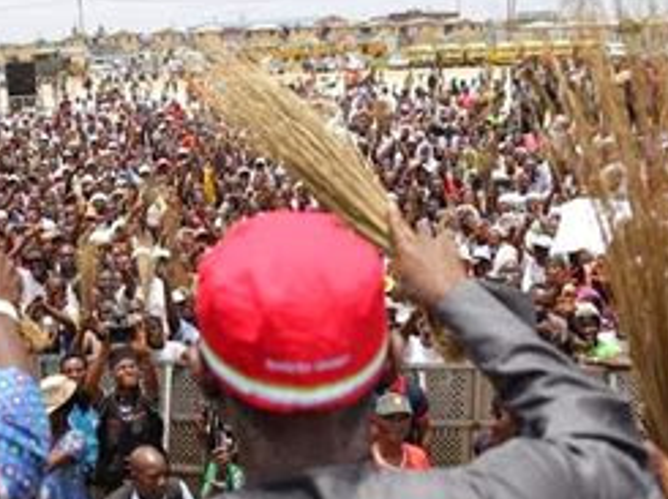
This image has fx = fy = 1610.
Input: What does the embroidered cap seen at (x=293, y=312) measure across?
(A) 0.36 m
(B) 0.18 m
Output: (B)
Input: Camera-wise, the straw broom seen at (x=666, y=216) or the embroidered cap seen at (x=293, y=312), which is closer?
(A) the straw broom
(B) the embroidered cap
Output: (B)
